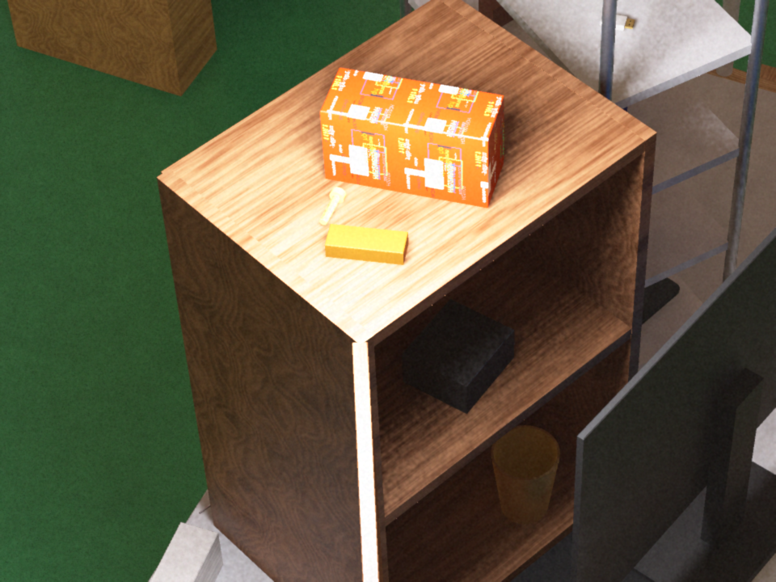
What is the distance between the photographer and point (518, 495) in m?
2.581

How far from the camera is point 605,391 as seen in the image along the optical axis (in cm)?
257.3

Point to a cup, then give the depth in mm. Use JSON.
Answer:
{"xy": [525, 472], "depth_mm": 2654}

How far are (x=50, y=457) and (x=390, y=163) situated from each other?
179.7 centimetres

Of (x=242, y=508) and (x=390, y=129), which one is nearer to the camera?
(x=390, y=129)

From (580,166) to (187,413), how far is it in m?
1.778

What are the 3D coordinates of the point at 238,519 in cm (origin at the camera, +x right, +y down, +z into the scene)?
(-17.8, 27.1, 259.3)

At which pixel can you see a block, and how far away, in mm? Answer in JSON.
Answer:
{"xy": [366, 244], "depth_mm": 2123}

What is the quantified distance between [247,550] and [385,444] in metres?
0.352

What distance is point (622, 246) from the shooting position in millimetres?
2373

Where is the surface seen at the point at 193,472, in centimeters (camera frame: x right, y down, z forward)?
(-33.6, 31.4, 377.8)

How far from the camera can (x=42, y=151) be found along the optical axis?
4319mm

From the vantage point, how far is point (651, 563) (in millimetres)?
2600

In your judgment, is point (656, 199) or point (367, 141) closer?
point (367, 141)

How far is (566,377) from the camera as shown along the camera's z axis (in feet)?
7.898

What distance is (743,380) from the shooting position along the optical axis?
243.5cm

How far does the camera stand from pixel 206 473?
259.0cm

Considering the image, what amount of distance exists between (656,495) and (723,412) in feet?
0.392

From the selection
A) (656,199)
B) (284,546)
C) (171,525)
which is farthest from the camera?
(171,525)
